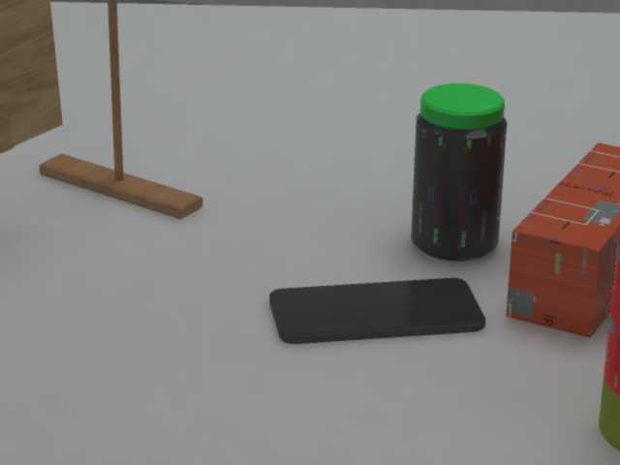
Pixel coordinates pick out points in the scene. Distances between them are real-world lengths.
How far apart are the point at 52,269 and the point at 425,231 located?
0.301m

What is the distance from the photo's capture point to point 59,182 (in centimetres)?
149.5

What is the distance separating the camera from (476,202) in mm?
1341

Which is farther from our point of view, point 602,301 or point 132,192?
point 132,192

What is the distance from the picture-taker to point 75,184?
1486 mm

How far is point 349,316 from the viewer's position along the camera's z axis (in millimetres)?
1266

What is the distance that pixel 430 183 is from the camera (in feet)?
4.402

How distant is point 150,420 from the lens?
45.19 inches

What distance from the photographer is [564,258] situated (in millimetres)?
1242

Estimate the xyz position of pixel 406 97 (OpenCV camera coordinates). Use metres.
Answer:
(0.097, -0.135, 1.690)

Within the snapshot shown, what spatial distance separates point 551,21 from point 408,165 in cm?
44.4

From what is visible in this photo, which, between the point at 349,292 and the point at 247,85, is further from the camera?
the point at 247,85

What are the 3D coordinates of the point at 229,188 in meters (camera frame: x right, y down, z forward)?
(-0.071, -0.039, 1.489)

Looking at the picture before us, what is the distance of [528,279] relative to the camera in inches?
49.74

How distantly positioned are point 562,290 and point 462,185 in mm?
131

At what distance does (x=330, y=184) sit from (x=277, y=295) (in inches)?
9.02

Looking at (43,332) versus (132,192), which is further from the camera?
(132,192)
